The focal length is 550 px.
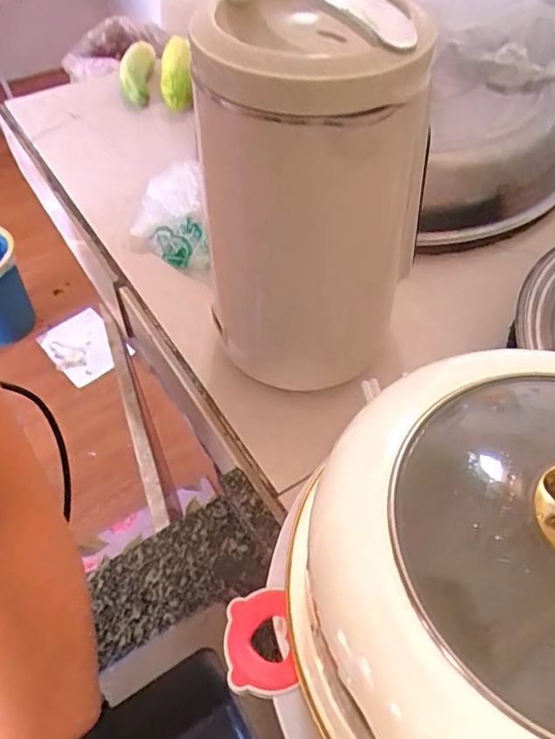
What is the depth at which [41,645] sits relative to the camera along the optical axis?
0.949 ft

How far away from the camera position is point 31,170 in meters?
0.829

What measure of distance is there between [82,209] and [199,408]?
1.113 feet

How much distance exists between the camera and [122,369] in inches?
26.56

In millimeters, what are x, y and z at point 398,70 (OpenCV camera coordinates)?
(68, -168, 308)

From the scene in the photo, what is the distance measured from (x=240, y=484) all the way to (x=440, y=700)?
288 mm

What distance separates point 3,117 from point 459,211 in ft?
2.201

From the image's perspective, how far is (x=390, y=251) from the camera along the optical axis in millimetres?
470

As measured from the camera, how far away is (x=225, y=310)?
50.1 cm

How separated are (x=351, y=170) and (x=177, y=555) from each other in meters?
0.335

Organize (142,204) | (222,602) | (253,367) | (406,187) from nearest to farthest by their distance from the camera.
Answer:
1. (406,187)
2. (222,602)
3. (253,367)
4. (142,204)

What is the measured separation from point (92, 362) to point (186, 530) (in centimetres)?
114.9

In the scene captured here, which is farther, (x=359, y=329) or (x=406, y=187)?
(x=359, y=329)

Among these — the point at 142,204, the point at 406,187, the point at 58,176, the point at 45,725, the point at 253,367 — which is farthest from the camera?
the point at 58,176

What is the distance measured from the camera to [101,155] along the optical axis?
74.4cm

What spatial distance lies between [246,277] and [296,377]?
0.107 meters

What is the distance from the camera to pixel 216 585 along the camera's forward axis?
1.492 ft

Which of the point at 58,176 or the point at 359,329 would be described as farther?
the point at 58,176

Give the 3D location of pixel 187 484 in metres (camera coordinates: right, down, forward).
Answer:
(-0.214, 0.274, 1.322)

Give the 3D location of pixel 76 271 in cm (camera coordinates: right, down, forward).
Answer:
(-63.2, -30.9, 175.3)

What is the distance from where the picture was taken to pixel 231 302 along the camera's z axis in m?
0.499

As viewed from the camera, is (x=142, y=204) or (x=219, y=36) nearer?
(x=219, y=36)

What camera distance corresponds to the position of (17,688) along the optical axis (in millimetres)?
281
